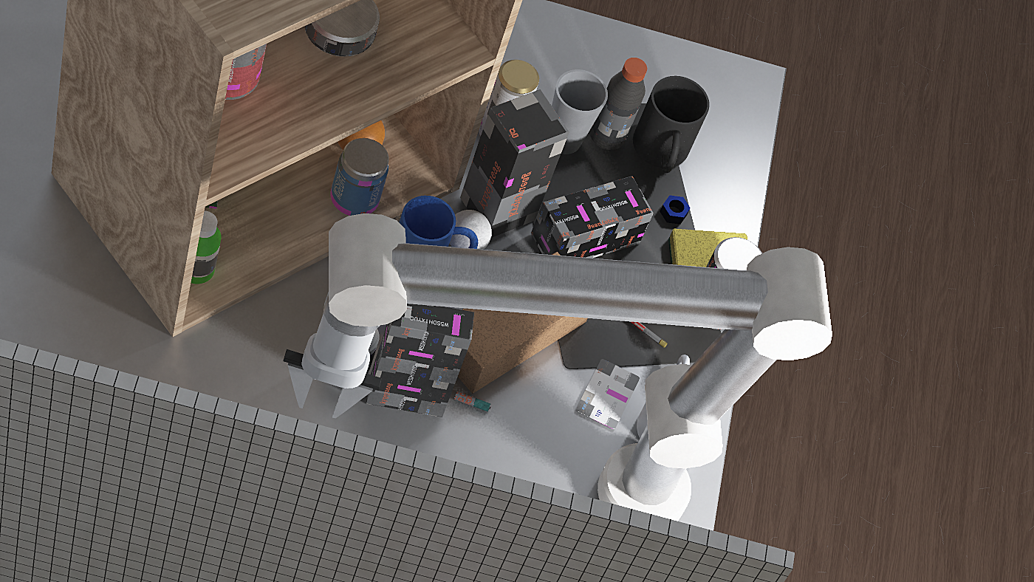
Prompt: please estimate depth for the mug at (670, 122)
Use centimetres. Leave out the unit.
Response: 323

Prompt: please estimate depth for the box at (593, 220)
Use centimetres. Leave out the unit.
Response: 315

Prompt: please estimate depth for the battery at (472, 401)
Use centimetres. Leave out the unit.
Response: 305

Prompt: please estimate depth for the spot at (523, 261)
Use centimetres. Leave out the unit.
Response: 266

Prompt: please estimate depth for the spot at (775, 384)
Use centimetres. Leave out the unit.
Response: 407

